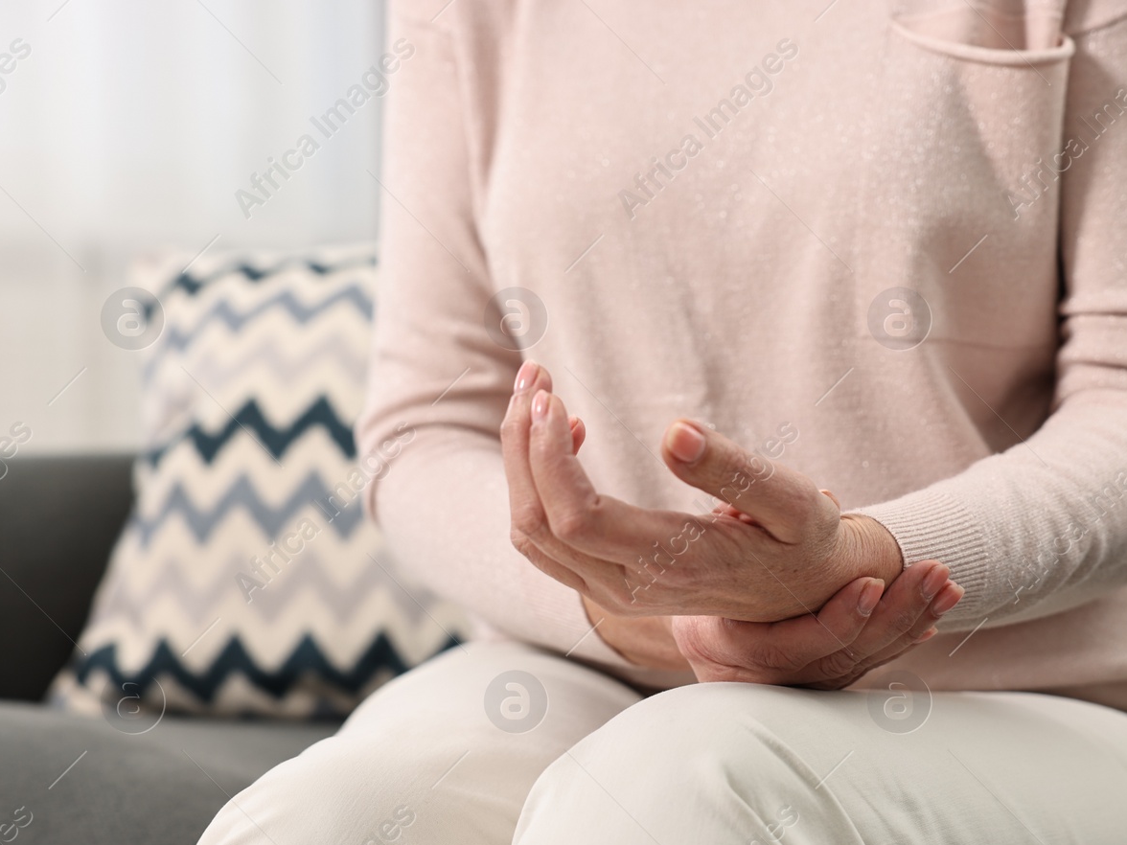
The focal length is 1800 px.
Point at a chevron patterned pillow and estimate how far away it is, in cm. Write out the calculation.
Pixel: (252, 509)
Opposite edges: (233, 712), (279, 256)
Size in the image = sqrt((279 - 233)^2 + (712 - 256)^2) = 458 px
Real size ≈ 41.0 cm
Depth = focal length * real size / size in the image = 1800 * 41.0 / 458 = 161.1 cm
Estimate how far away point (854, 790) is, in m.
0.85
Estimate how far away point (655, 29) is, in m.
1.18
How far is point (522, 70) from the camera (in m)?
1.20
